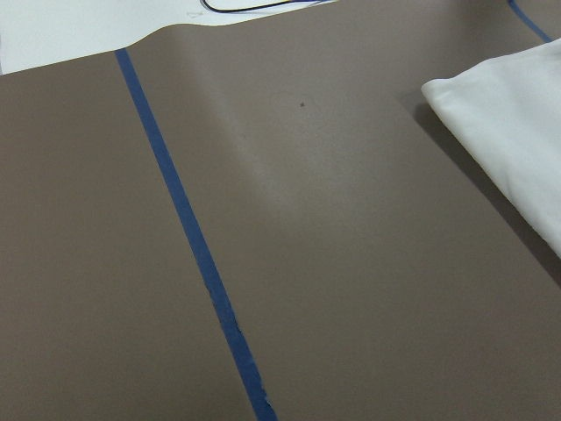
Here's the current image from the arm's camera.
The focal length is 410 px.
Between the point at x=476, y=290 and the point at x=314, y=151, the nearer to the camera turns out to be the point at x=476, y=290.
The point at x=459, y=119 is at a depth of 32.4 cm.
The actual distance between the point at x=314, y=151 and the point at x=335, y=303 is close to 12.0 cm.
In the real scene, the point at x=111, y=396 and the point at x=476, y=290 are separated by 22.8 cm, point to point.
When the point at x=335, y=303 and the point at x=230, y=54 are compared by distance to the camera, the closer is the point at x=335, y=303.
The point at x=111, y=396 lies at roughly 21.8 cm from the camera.
